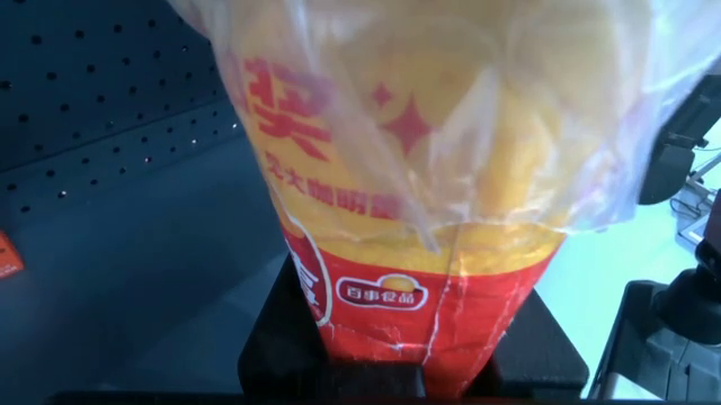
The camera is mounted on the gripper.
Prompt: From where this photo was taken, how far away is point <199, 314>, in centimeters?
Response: 27.9

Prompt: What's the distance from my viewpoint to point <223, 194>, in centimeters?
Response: 36.4

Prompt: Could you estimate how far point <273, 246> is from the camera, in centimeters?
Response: 33.9

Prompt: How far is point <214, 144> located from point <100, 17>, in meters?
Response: 0.167

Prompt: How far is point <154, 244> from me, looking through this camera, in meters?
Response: 0.307

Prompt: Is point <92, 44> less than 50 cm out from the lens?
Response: yes

